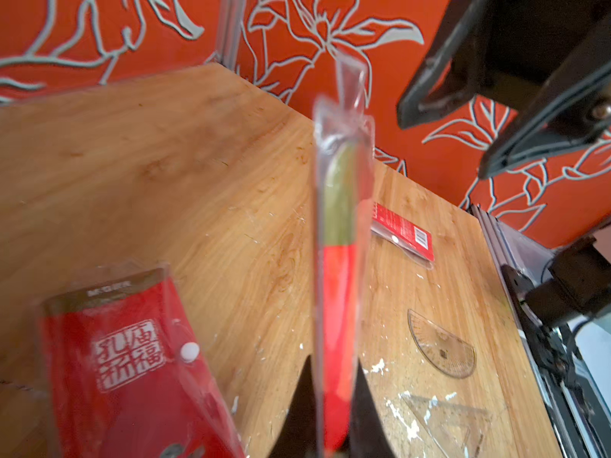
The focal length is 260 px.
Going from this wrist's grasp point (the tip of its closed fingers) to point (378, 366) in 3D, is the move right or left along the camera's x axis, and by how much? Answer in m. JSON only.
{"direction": "right", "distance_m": 0.065}

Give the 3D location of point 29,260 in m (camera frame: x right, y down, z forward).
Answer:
(-0.208, 0.022, 0.220)

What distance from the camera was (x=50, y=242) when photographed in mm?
233

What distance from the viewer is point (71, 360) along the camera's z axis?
18.7 cm

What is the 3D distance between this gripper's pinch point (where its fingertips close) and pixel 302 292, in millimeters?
189

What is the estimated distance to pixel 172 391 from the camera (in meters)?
0.19

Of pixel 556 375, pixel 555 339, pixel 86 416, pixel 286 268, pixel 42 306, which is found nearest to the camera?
pixel 86 416

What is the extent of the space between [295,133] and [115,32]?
29.8 centimetres

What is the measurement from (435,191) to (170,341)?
673 millimetres

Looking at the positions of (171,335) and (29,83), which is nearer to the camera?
(171,335)

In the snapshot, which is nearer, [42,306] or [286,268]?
[42,306]

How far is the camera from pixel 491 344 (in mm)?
334

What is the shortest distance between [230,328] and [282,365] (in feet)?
0.18

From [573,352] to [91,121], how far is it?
77.1 cm

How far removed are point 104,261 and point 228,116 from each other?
315 millimetres

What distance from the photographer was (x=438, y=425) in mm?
241

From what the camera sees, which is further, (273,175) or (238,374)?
(273,175)

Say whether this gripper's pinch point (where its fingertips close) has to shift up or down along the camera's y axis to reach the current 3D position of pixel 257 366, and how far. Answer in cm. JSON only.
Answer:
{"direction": "down", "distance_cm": 5.9}

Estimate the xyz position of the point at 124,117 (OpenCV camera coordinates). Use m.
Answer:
(-0.235, -0.138, 0.361)

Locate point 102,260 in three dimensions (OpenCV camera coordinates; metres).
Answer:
(-0.169, 0.024, 0.237)

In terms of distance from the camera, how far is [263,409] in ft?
0.67

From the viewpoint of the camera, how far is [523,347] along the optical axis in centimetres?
35.2

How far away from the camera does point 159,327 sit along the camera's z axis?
0.697ft

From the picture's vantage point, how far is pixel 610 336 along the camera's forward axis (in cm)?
46.3

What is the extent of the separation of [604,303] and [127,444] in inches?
21.50

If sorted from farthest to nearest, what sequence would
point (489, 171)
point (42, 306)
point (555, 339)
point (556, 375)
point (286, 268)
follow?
point (555, 339) → point (556, 375) → point (286, 268) → point (42, 306) → point (489, 171)

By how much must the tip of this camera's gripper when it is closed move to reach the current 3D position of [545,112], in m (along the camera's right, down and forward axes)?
(0.099, -0.098, 0.009)
